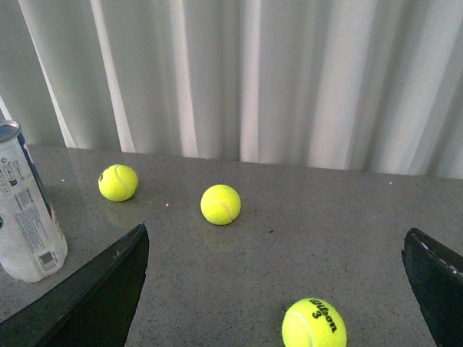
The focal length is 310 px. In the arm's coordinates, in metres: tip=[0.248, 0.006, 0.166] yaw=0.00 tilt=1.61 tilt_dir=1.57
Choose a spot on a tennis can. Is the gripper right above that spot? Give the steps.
Tennis can: at (27, 217)
Where the gripper would land: below the picture
Error right in the picture ≈ -0.276 m
Error up in the picture ≈ 0.215 m
Picture right, in the arm's axes = (cos(yaw), sin(yaw)) = (cos(0.00), sin(0.00)) = (1.000, 0.000)
Picture up, in the arm's axes = (-sin(yaw), cos(yaw)) = (0.000, 1.000)
Move = error right · picture right + error up · picture up = -0.276 · (1.000, 0.000) + 0.215 · (0.000, 1.000) = (-0.276, 0.215) m
Target = tip + move = (0.248, 0.006) + (-0.276, 0.215) = (-0.028, 0.221) m
Distance to move = √((-0.276)² + 0.215²) = 0.350 m
Lined up (within 0.02 m)? 0.350 ≥ 0.02, so no
